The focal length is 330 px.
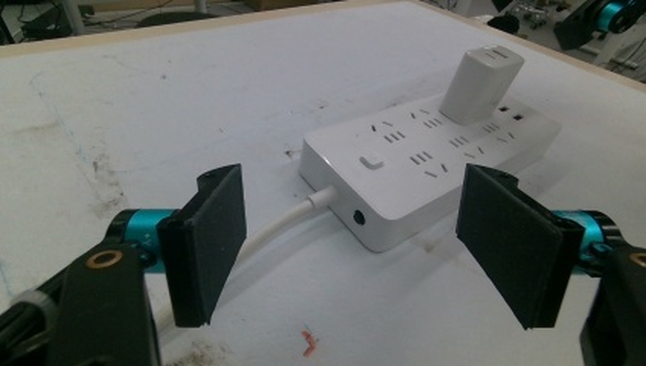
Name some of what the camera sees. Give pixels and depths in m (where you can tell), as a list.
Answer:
- white cord [278, 224]
- white push button [374, 160]: 0.202 m
- small red scrap [310, 342]: 0.147 m

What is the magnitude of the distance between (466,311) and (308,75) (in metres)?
0.27

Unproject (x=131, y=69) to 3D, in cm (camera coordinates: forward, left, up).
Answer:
(31.0, 18.0, 10.7)

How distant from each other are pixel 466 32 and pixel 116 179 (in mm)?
576

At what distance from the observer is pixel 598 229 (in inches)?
2.95

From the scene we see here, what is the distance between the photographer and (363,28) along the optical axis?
495 mm

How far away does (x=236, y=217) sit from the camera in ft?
0.34

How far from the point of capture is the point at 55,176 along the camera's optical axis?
7.96 inches

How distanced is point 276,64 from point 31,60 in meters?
0.23

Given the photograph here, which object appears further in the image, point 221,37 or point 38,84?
point 221,37

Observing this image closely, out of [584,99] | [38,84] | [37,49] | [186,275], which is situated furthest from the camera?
[584,99]

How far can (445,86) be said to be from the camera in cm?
38.8

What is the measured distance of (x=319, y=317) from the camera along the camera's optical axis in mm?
156

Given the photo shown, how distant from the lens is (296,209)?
0.19m

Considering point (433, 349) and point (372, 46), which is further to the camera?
point (372, 46)

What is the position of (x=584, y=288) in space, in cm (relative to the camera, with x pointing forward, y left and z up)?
(19.3, -15.5, -6.3)

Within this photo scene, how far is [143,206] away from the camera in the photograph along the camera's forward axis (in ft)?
0.64

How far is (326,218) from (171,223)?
5.47 inches
